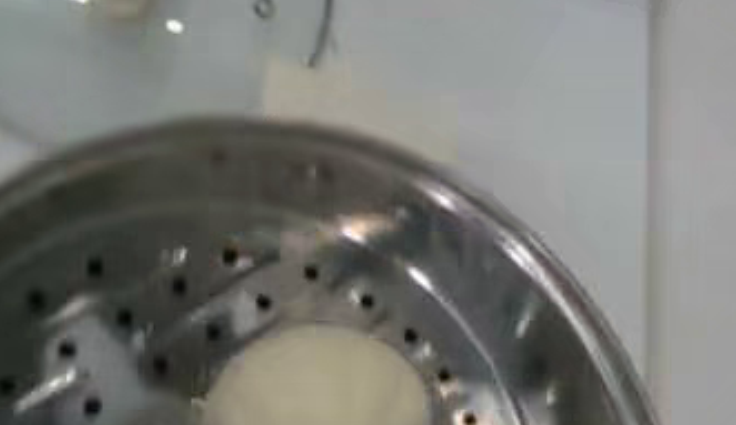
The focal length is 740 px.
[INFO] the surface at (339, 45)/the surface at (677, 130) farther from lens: surface at (677, 130)
